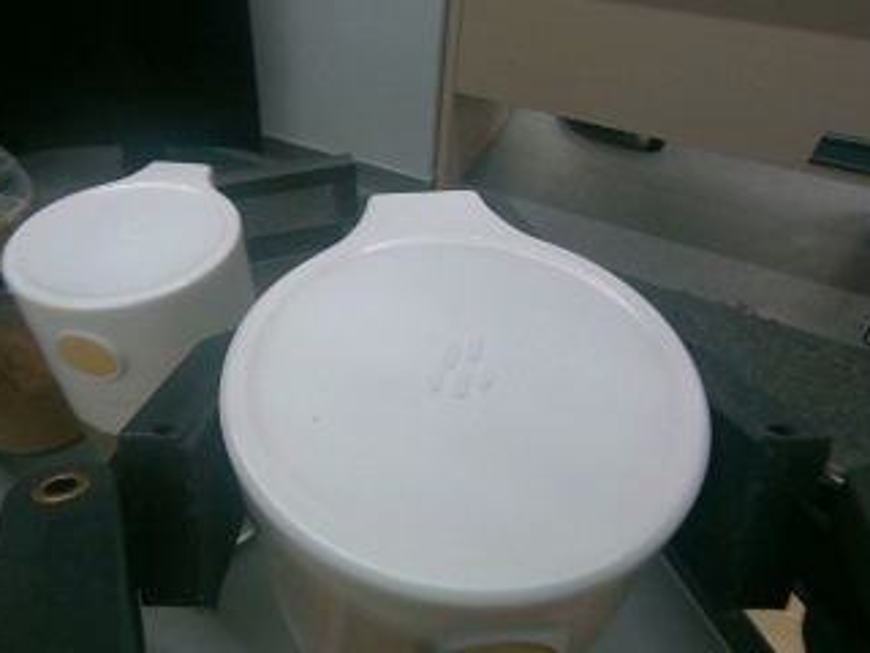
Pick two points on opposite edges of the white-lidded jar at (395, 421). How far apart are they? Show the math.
True size ≈ 6.1 cm
Endpoints: (221, 421), (708, 421)
Apparent size = 708 - 221 = 487 px
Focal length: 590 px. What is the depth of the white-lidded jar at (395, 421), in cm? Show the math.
Depth = focal length · true size / apparent size = 590 · 6.1 / 487 = 7.4 cm
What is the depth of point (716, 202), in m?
1.860
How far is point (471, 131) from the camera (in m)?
1.820
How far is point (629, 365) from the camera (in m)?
0.080
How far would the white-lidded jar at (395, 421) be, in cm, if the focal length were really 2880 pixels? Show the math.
Depth = focal length · true size / apparent size = 2880 · 6.1 / 487 = 36.1 cm
